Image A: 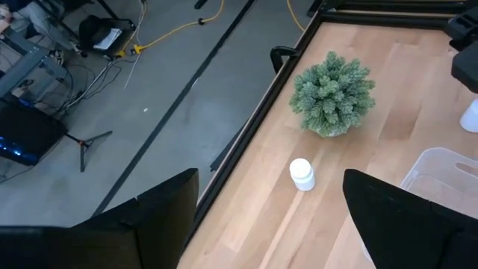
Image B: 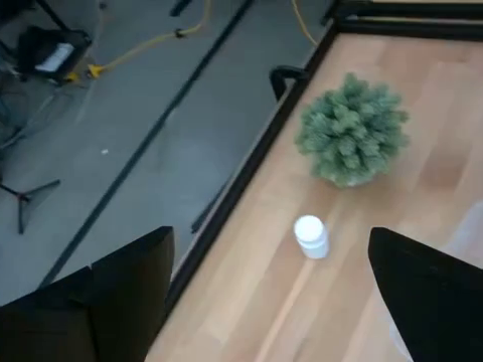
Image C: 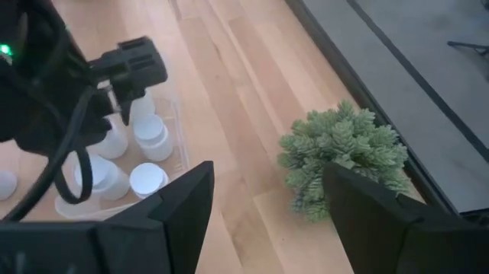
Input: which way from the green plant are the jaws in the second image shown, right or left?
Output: left
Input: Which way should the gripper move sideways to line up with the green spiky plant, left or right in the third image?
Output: right
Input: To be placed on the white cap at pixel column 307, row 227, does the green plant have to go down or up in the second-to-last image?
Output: down
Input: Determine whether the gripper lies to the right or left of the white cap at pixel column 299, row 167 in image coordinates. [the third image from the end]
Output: left
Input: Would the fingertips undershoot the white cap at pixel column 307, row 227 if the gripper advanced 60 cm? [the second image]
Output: no
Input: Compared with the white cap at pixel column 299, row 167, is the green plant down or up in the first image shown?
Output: up
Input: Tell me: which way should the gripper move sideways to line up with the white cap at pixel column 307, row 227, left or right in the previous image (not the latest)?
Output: right
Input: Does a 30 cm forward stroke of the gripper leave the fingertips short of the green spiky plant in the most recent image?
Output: no
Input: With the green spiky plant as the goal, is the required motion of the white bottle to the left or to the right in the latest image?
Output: right
